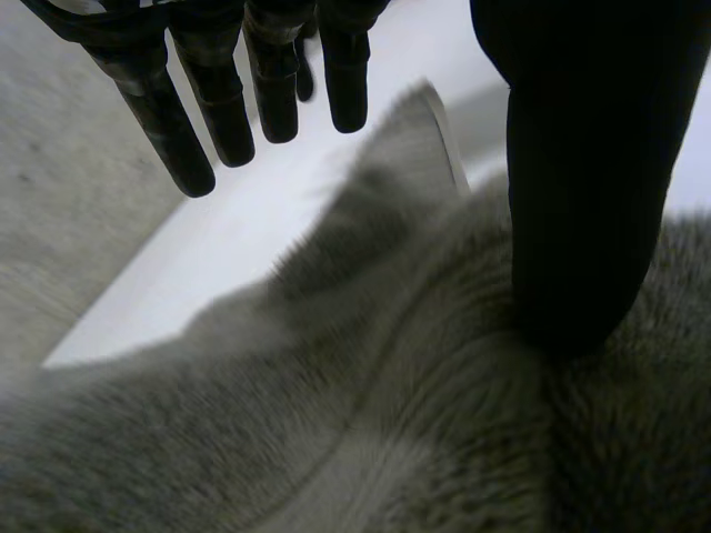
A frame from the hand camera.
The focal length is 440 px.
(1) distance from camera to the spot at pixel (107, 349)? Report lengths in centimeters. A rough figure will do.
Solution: 40
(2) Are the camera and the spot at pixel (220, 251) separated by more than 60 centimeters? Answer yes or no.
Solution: no
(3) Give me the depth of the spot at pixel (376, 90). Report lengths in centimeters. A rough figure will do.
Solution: 44
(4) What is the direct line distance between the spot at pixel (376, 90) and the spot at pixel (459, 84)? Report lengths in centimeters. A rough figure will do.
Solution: 14
